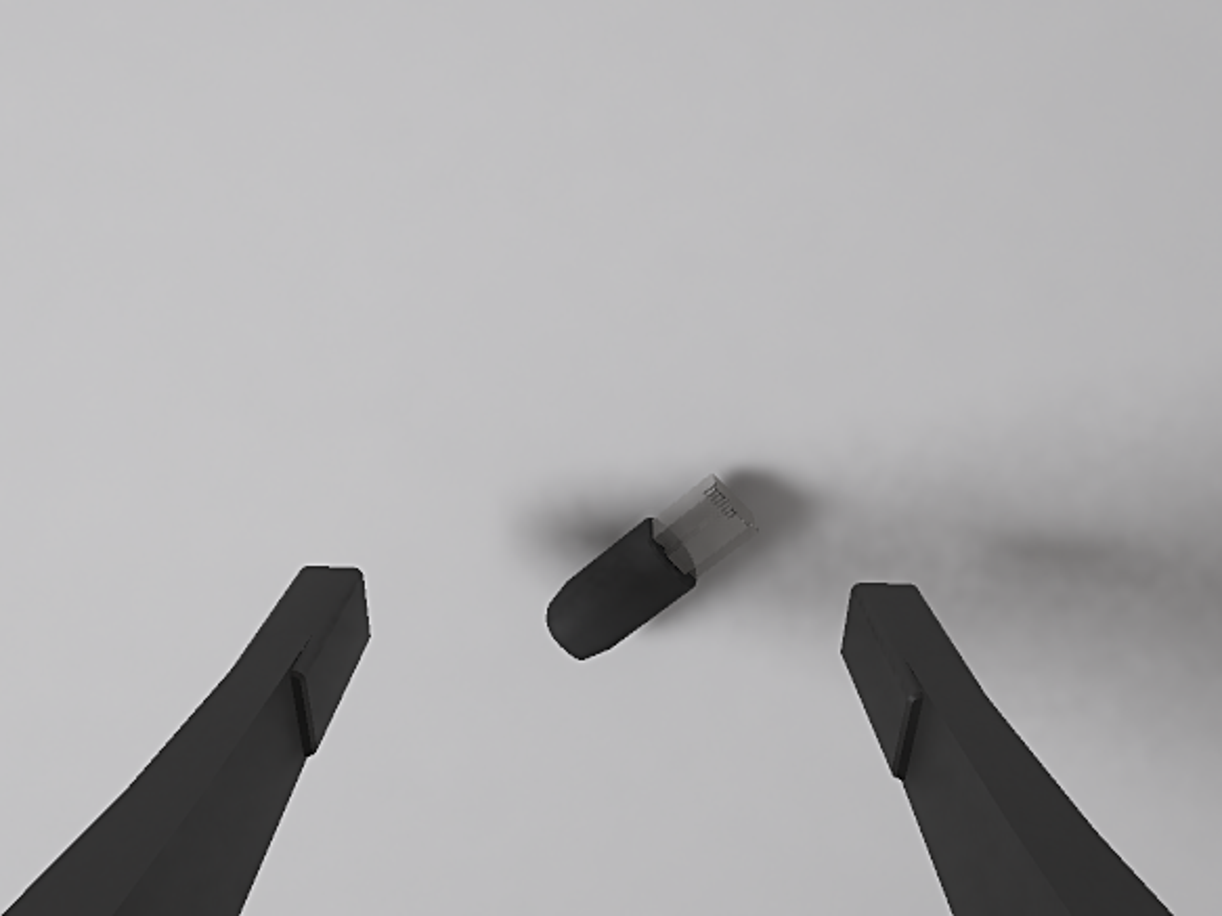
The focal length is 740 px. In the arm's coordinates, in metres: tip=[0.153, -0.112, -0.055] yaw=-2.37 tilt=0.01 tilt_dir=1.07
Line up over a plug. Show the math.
Plug: at (648, 569)
Going straight down, the gripper lands at: (607, 524)
Gap right in the picture ≈ 0.008 m
Gap up in the picture ≈ -0.001 m
Picture right, in the arm's axes = (cos(yaw), sin(yaw)) = (cos(-2.37), sin(-2.37)) = (-0.717, -0.697)
Picture up, in the arm's axes = (-sin(yaw), cos(yaw)) = (0.697, -0.717)
Move = gap right · picture right + gap up · picture up = 0.008 · (-0.717, -0.697) + (-0.001) · (0.697, -0.717) = (-0.006, -0.005) m
Goal = tip + move = (0.153, -0.112) + (-0.006, -0.005) = (0.147, -0.117) m
Distance to move = √((-0.006)² + (-0.005)²) = 0.008 m
Lined up to begin with (within 0.02 m)? 0.008 < 0.02, so yes
